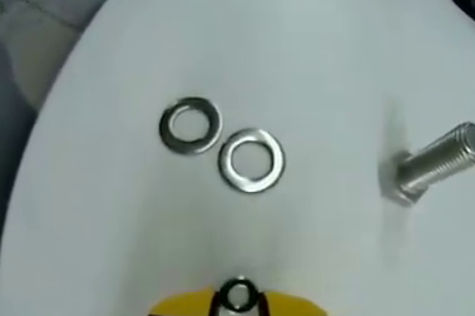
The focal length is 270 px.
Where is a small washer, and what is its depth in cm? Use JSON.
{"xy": [260, 137], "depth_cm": 14.2}
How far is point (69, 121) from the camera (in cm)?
14.7
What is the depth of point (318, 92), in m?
0.152
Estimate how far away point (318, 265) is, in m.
0.123
